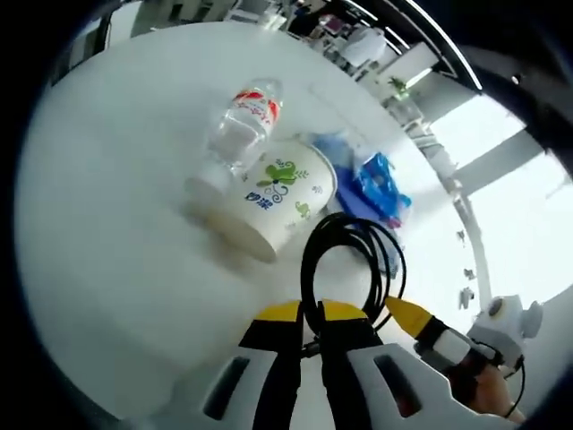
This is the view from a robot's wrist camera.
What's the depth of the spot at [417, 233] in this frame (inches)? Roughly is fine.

Roughly 15 inches from the viewpoint.

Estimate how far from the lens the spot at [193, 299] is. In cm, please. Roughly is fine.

I'd estimate 11 centimetres.

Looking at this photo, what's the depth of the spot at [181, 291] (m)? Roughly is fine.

It's roughly 0.11 metres from the lens.

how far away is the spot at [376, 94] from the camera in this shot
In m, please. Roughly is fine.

About 2.38 metres from the camera.

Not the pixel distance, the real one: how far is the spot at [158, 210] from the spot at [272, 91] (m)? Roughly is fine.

They're about 0.17 metres apart.

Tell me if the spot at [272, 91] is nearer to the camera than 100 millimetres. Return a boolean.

False

